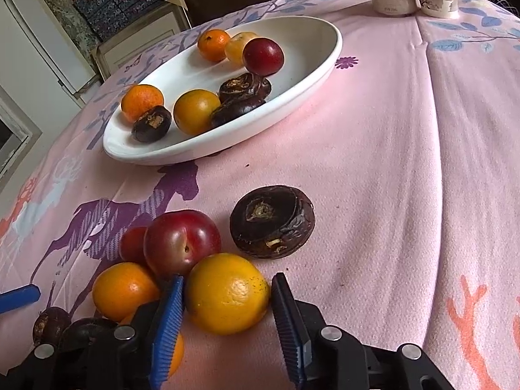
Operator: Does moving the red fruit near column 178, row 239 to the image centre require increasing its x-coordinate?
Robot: Yes.
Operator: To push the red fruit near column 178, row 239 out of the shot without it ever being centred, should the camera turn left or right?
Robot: Right.
